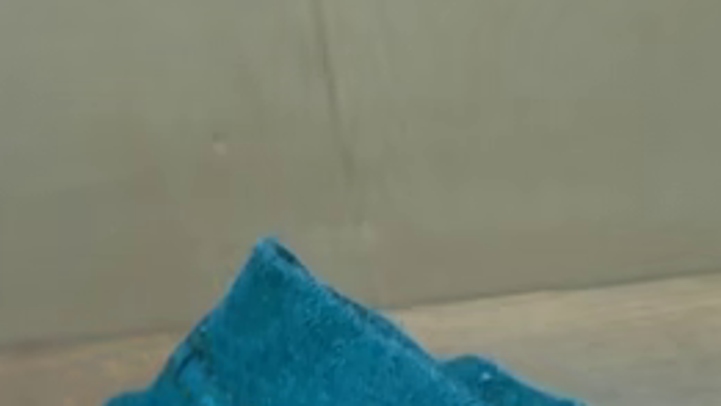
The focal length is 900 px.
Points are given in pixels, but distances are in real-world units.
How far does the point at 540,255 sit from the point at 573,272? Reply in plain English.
Roughly 3.7 cm.
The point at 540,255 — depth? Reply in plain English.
Its depth is about 78.9 cm.
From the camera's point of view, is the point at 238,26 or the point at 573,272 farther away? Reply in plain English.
The point at 573,272 sits farther back.
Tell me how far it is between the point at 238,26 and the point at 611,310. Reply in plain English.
That's roughly 40.2 cm.
